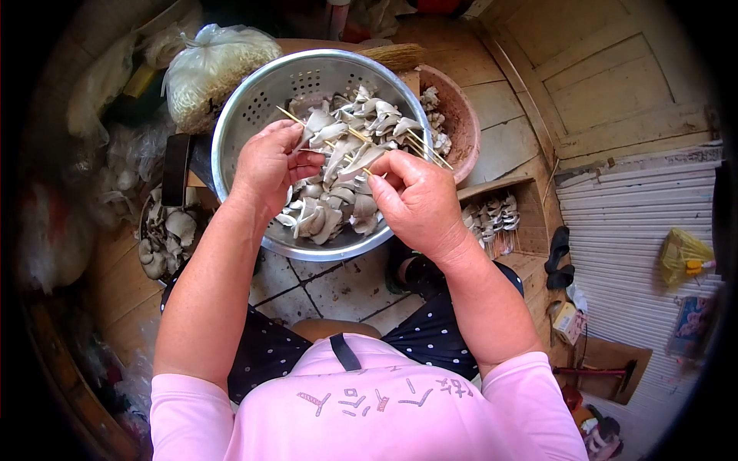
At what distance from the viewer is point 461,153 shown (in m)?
0.673

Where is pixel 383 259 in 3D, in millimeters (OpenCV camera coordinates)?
(37, 118, 724)

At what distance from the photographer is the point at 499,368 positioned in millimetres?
222

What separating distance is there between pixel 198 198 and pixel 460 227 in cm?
64.2

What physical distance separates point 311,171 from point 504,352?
0.336 meters

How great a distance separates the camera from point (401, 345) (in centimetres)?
38.4

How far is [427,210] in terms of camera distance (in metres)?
0.208

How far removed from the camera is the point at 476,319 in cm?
23.6

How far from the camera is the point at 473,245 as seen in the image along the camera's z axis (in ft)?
0.754

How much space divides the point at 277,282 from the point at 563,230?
51.64 inches

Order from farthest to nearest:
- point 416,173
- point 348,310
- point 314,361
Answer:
point 348,310, point 314,361, point 416,173

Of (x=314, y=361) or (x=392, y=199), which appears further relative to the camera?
(x=314, y=361)

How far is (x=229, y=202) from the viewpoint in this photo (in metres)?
0.203

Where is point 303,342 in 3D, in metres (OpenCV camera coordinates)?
(-0.126, 0.222, 0.382)

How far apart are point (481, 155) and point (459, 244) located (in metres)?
0.761

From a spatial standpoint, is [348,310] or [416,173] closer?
[416,173]

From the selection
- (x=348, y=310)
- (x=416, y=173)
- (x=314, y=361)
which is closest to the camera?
(x=416, y=173)

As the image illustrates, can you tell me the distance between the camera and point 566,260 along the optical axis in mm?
979

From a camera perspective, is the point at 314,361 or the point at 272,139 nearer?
the point at 272,139

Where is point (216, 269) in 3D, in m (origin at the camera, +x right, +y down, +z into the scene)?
(-0.146, 0.045, 0.185)

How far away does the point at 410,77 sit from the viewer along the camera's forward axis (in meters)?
0.501

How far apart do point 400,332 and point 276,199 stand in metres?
0.323

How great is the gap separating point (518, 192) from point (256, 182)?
2.677 ft
